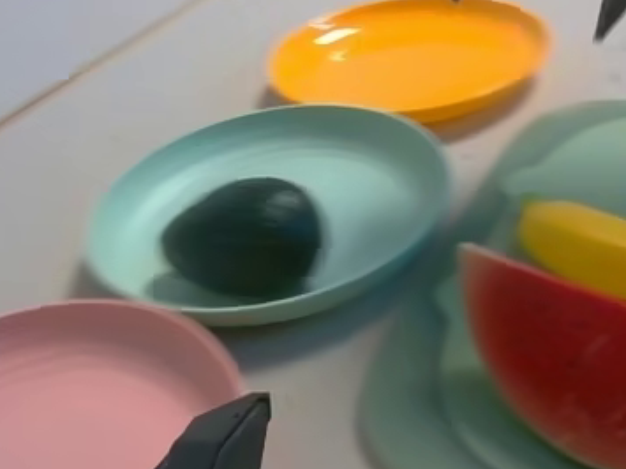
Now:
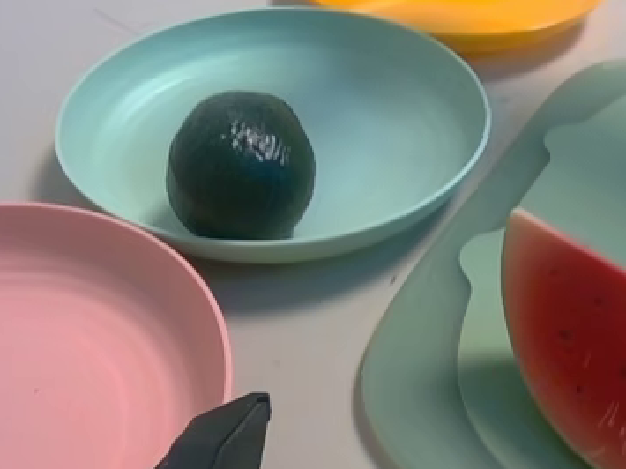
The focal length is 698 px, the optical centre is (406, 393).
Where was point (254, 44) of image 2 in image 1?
[246, 142]
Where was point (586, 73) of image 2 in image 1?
[537, 122]
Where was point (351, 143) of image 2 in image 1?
[337, 212]
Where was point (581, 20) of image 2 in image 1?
[529, 79]
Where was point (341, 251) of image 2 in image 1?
[333, 303]
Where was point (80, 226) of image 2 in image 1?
[112, 312]
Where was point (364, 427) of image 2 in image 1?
[365, 447]
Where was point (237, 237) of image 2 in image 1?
[243, 303]
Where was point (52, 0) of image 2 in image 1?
[73, 132]
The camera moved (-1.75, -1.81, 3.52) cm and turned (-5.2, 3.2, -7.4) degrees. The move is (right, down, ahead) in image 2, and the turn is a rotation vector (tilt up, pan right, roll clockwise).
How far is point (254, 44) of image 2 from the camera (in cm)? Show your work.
In image 1: (246, 142)
Lens distortion: small
Corrected for the turn = (246, 142) rotated by (5.2, -3.2, 7.4) degrees = (237, 41)
Shift in x = 237 - 254 = -17 px
Pixels from centre = 237 - 406 = -169 px
Depth = (focal length * move right - pixels from centre * move ahead) / shift = (698 * (-1.75) - (-169) * 3.52) / (-17) = (-1221.5 - (-594.88)) / (-17) = -626.62 / (-17) = 36.9 cm
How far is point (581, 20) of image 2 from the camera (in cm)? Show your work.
In image 1: (529, 79)
Lens distortion: small
Corrected for the turn = (529, 79) rotated by (5.2, -3.2, 7.4) degrees = (539, 20)
Shift in x = 539 - 581 = -42 px
Pixels from centre = 539 - 406 = 133 px
Depth = (focal length * move right - pixels from centre * move ahead) / shift = (698 * (-1.75) - 133 * 3.52) / (-42) = (-1221.5 - 468.16) / (-42) = -1689.66 / (-42) = 40.2 cm
